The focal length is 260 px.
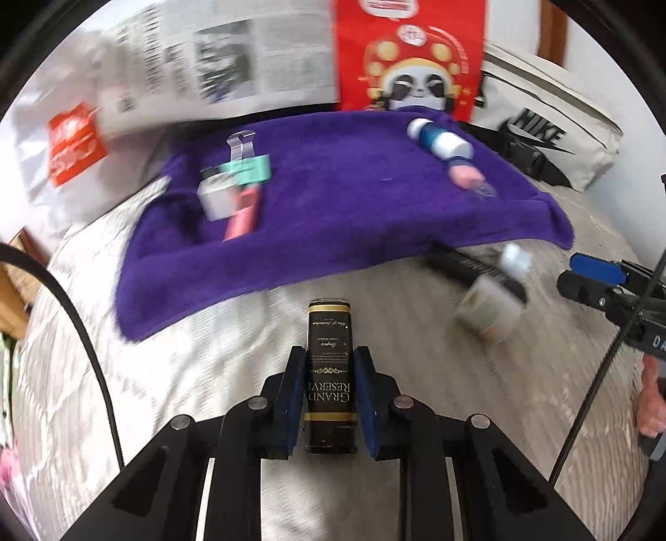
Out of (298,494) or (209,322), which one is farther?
(209,322)

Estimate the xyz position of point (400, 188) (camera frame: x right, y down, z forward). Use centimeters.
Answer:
(6.4, -8.8, 20.7)

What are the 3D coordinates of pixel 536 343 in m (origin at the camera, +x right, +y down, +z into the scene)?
(0.138, 0.037, 0.125)

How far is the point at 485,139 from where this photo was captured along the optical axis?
295mm

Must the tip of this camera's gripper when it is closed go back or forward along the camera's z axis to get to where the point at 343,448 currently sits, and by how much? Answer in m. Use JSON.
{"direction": "back", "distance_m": 0.034}

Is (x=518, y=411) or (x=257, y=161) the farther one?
(x=257, y=161)

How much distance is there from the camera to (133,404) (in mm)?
109

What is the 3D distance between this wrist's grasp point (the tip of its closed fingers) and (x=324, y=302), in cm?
2.8

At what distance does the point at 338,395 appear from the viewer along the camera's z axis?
0.11 meters

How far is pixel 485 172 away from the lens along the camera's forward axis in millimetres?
222

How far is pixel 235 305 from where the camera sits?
0.15 metres

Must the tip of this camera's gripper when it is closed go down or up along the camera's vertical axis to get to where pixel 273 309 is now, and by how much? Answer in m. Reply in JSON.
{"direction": "up", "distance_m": 0.023}

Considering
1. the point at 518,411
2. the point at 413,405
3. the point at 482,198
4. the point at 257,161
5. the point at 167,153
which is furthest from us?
the point at 167,153

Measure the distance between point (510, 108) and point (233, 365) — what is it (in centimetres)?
47.7

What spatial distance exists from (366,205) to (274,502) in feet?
0.67

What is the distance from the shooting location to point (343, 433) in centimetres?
9.9

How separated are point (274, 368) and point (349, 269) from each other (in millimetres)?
74

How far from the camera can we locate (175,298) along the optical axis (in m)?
0.13

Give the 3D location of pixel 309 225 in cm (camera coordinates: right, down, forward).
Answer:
(-1.0, -3.4, 13.3)

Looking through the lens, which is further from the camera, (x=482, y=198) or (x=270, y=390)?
(x=482, y=198)

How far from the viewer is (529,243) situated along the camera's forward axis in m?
0.18

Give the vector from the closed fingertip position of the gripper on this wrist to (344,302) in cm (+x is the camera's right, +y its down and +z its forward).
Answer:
(0.9, -2.8, 0.4)

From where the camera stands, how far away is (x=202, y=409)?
11.2 centimetres

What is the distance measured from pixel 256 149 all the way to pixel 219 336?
214mm

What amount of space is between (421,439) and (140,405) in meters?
0.15

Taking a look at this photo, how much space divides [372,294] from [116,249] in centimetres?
24.2

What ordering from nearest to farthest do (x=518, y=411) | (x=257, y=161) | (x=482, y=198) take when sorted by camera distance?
(x=518, y=411), (x=482, y=198), (x=257, y=161)
